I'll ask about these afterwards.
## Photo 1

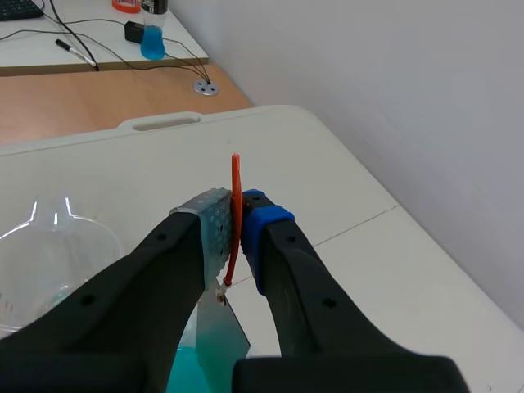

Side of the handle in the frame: left.
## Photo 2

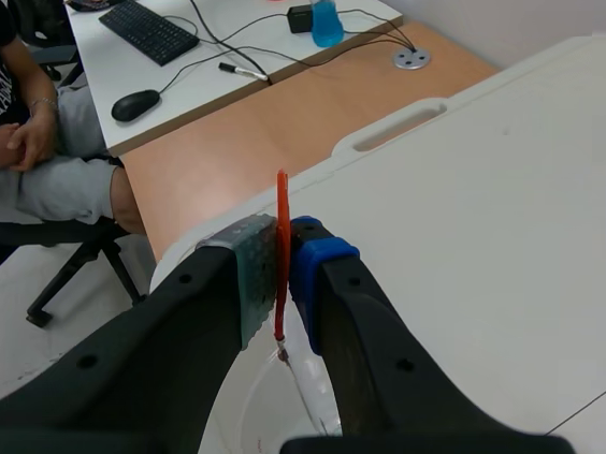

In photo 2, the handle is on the right.
